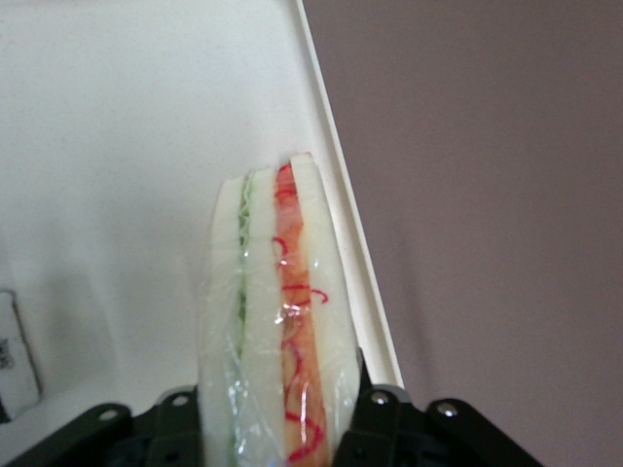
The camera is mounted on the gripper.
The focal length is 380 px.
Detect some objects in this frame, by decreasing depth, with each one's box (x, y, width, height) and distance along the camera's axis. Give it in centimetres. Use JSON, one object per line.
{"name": "white tray", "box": [0, 0, 401, 463], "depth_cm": 19.1}
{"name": "white rectangular package", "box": [0, 289, 39, 131], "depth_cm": 16.0}

